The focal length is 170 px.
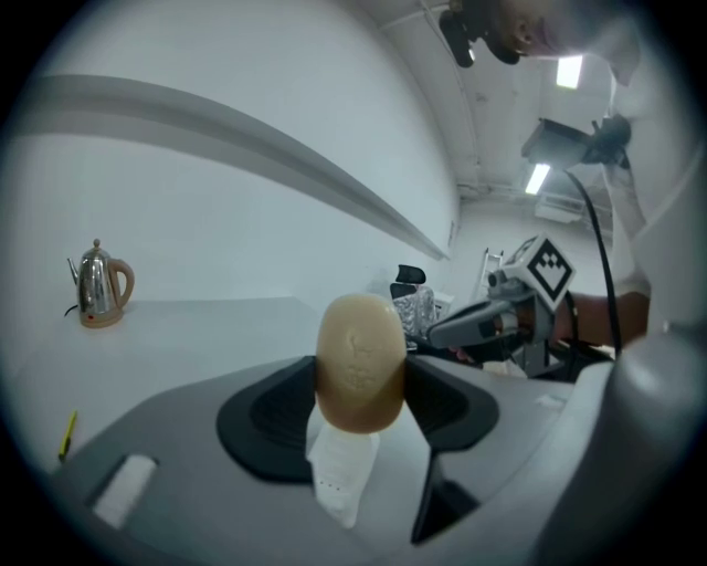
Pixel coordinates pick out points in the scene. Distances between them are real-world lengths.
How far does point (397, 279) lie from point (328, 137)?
1.194 m

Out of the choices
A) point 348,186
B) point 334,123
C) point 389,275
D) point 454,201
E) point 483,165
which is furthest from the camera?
point 454,201

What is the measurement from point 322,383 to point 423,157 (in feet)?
6.838

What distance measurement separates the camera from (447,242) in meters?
3.141

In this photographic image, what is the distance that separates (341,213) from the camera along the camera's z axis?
1.035 metres

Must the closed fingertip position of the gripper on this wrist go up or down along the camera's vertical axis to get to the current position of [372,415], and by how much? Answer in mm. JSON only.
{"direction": "down", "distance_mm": 26}

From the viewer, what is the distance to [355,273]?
1.301m

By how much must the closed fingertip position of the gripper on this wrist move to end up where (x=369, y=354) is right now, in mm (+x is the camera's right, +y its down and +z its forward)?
(-1, -11, -25)

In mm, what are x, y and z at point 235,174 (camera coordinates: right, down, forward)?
(-490, -419, 530)

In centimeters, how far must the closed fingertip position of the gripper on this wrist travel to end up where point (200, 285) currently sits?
77.8

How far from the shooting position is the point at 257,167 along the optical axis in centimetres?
58.8

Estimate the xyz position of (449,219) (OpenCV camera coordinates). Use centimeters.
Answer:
(178.5, -109.8, 286.8)

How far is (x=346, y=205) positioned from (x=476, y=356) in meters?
1.056

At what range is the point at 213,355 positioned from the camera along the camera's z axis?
1.029 feet

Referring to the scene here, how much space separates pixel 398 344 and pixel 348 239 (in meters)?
1.103

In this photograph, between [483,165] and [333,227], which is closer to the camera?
[333,227]

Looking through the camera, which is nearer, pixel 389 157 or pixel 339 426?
pixel 339 426

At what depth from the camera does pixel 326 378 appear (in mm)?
85

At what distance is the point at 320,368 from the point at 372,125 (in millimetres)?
1264

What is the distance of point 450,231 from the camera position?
3107 mm

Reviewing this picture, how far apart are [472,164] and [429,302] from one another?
276.4 centimetres

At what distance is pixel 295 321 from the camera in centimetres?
63.1

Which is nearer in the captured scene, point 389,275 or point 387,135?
point 387,135

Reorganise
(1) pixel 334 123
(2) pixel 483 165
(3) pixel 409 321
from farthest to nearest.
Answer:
1. (2) pixel 483 165
2. (3) pixel 409 321
3. (1) pixel 334 123

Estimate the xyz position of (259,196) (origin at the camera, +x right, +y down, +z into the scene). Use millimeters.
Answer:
(-428, -355, 634)

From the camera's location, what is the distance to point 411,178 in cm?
136.2

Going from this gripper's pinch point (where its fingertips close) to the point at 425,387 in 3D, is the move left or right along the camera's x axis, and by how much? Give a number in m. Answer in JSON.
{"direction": "right", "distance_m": 0.027}
